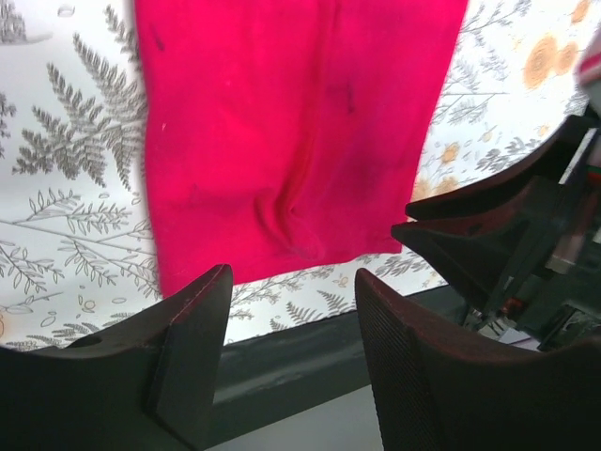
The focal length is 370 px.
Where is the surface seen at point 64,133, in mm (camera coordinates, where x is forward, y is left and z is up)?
(179, 112, 47)

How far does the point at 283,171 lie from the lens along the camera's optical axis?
0.24 m

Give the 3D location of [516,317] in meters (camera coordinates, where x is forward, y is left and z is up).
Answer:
(0.193, -0.118, -0.047)

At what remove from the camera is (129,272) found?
0.746 ft

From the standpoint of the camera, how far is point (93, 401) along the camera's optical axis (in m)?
0.06

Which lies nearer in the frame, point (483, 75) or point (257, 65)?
point (257, 65)

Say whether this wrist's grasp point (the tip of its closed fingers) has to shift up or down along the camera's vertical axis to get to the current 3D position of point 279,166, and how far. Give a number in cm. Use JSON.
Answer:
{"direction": "up", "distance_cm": 5.8}

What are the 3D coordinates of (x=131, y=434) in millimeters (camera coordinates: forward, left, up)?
(67, 30, -38)

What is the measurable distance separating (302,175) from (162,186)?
8.9 centimetres

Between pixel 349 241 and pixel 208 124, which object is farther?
pixel 349 241

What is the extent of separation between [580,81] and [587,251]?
0.209ft

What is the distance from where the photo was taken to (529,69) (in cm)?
32.5

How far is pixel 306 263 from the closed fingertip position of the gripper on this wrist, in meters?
0.14

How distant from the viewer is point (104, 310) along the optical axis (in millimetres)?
231

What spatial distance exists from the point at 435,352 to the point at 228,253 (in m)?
0.20

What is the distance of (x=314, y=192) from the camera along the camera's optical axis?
0.854ft

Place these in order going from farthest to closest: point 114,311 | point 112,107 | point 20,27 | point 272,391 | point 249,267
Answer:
point 272,391 → point 249,267 → point 114,311 → point 112,107 → point 20,27

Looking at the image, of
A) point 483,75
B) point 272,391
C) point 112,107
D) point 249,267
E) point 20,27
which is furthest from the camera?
point 272,391

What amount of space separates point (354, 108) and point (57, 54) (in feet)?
0.56

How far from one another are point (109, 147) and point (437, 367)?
0.619ft

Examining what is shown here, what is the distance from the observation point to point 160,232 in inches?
8.75

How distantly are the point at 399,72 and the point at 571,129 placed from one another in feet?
0.40

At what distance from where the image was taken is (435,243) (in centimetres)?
22.5

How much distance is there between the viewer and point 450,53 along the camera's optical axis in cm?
26.7

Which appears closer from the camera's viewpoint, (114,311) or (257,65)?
(257,65)

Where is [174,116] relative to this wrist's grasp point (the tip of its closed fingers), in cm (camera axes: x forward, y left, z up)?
(4.6, 6.2, 7.8)

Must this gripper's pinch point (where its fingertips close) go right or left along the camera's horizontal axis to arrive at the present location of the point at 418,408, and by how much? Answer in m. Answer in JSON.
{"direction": "right", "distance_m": 0.026}
